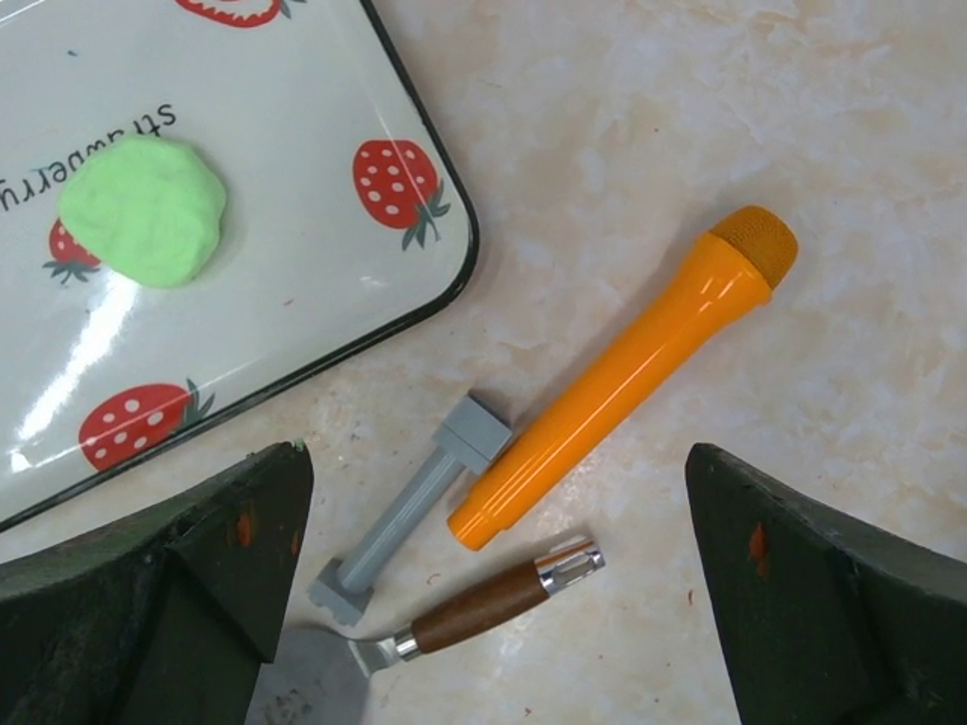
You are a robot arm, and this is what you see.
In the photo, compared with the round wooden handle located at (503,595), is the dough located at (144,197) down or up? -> up
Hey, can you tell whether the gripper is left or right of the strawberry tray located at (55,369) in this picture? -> right
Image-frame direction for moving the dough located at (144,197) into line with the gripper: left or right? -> right
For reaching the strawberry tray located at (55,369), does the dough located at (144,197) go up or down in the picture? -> down
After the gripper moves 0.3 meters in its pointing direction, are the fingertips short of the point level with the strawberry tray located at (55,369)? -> nope
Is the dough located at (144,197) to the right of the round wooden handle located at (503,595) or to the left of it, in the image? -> left
